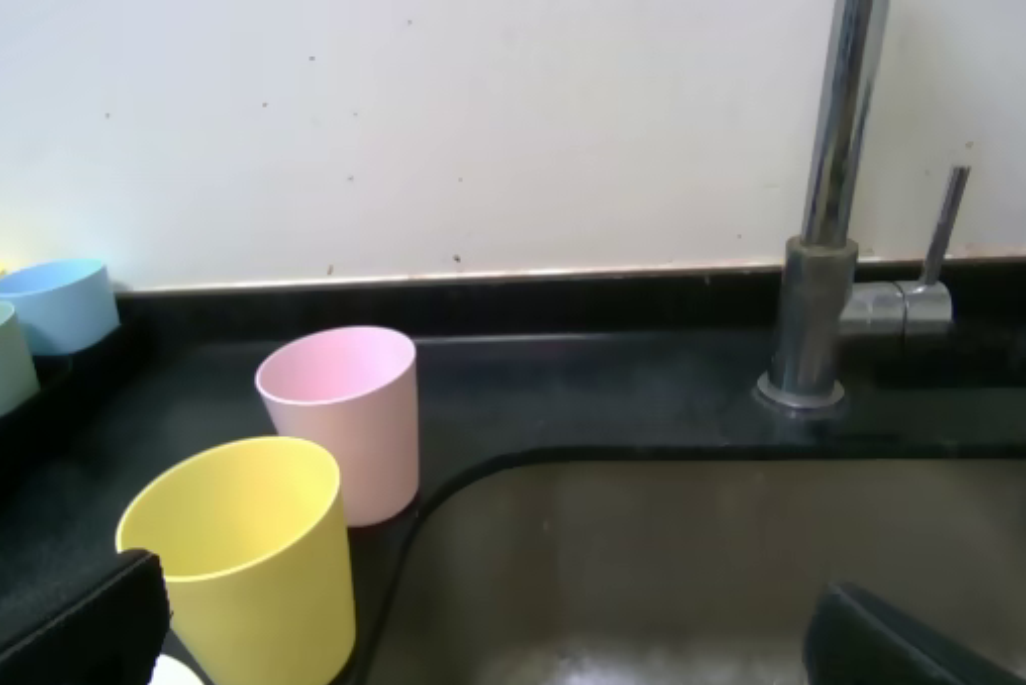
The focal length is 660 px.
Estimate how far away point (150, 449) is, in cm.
41.6
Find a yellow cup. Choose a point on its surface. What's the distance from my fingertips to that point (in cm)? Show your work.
Where the fingertips would meet: pixel (487, 604), depth ≈ 9.7 cm
Yellow cup: pixel (239, 516), depth ≈ 26.9 cm
Forward = object depth - fingertip depth = 26.9 - 9.7 = 17.2 cm
Right of the fingertips ≈ -10.1 cm
Down from the fingertips ≈ 2.5 cm
Distance = √(forward² + right² + down²) = √(17.2² + (-10.1)² + 2.5²) = 20.1 cm
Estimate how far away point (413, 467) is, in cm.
34.4
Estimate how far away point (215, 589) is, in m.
0.21
